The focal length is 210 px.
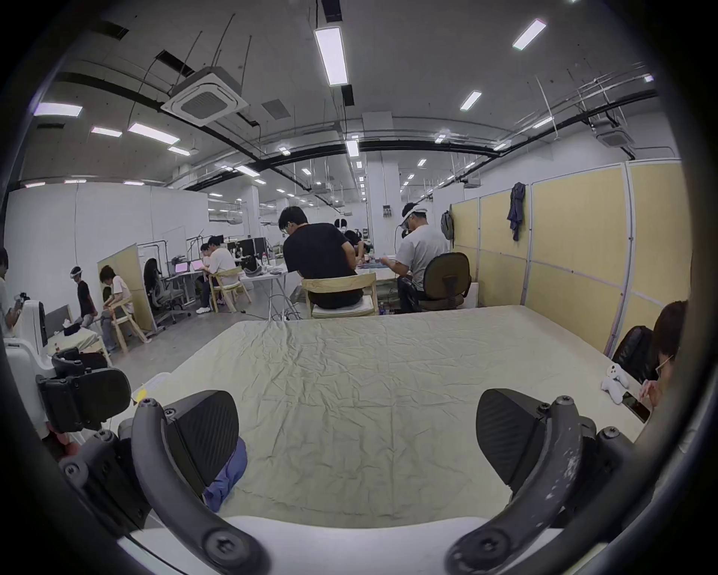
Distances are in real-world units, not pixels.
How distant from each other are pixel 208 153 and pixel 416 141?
23.194 ft

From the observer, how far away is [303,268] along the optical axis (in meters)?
1.494

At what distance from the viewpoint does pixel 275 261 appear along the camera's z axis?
7.489ft

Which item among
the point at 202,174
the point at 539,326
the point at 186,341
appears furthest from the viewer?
the point at 202,174

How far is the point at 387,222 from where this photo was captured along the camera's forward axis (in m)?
6.478

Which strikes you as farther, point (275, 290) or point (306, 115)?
point (306, 115)

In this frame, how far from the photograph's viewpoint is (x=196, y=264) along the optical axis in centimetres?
302.7

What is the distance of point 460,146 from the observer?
518.3cm

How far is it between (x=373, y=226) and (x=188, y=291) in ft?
18.011

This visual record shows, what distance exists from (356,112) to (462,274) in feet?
22.777

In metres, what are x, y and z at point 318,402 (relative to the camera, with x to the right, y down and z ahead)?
(-0.132, 0.365, 0.606)

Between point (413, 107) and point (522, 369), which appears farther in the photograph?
point (413, 107)

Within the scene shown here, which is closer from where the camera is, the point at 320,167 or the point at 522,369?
the point at 522,369

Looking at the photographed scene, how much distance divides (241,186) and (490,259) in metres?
8.399

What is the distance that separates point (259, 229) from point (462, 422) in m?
8.189

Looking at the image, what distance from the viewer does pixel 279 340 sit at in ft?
3.421

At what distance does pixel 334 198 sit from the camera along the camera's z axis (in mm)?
7289

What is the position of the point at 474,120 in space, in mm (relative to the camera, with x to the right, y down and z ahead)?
(4027, -5837, 5149)

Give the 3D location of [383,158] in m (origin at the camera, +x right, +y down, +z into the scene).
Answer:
(0.791, -4.166, 6.018)

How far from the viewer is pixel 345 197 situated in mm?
7288

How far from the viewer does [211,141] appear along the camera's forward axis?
4659 millimetres

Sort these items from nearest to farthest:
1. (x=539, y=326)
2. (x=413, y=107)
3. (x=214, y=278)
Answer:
(x=539, y=326), (x=214, y=278), (x=413, y=107)

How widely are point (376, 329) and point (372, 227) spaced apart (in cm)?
590.6
